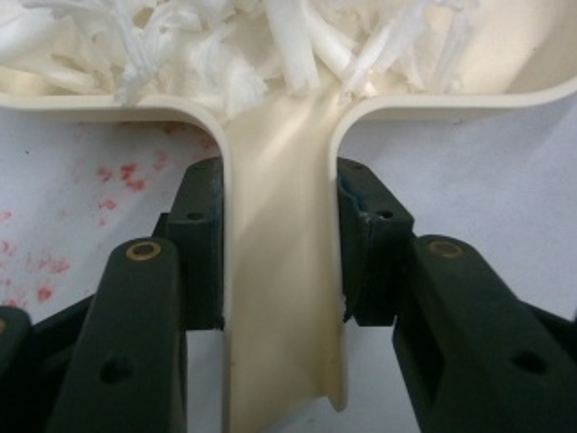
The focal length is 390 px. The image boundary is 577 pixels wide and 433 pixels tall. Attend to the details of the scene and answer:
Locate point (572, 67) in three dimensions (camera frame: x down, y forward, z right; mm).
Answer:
(-33, 91, 62)

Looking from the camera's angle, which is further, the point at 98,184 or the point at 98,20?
the point at 98,184

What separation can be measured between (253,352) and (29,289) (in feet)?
0.241

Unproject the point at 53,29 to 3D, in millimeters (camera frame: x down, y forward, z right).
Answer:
(-39, 77, -49)

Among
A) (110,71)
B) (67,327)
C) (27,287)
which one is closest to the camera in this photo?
(67,327)

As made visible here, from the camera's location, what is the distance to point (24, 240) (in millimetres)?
108

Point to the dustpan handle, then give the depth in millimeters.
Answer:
(283, 298), 88 millimeters

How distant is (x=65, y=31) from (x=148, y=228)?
0.179ft

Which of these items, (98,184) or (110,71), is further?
(98,184)

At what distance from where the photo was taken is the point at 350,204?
0.263ft

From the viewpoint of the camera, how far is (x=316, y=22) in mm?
88

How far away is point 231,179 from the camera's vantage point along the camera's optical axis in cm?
8.2

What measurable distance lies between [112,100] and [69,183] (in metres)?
0.045

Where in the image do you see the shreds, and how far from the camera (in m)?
[141,46], 0.080 m

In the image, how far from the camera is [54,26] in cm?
7.7

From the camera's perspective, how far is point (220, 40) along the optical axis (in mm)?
87

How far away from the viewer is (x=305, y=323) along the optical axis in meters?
0.089

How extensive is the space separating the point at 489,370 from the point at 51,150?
11.6 centimetres

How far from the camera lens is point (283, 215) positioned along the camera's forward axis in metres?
0.091
